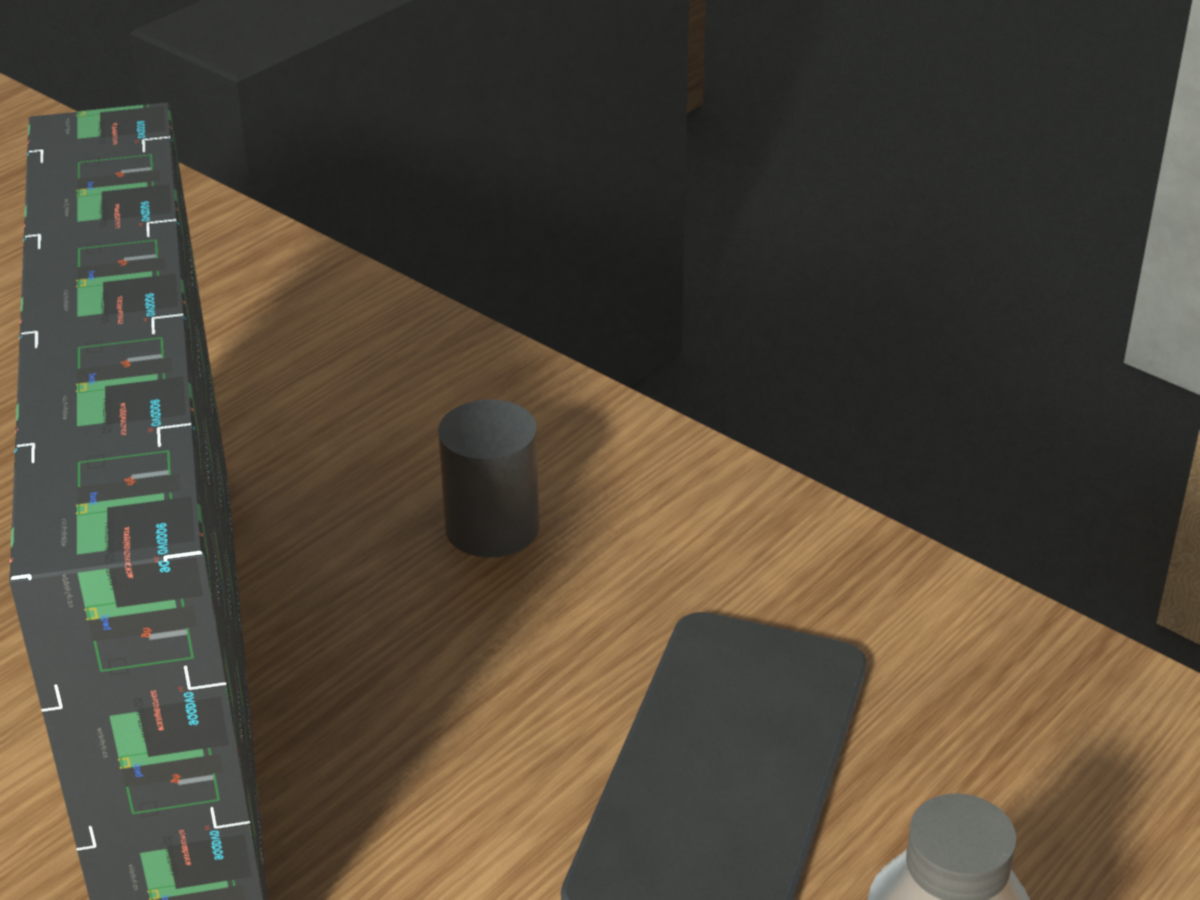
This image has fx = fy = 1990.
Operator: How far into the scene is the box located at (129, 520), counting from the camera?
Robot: 56.6 centimeters
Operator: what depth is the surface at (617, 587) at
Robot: 81.9 centimeters
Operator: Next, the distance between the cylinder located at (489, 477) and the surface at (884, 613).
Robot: 16.9 centimeters
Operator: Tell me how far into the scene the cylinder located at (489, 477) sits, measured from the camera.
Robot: 80.8 centimeters
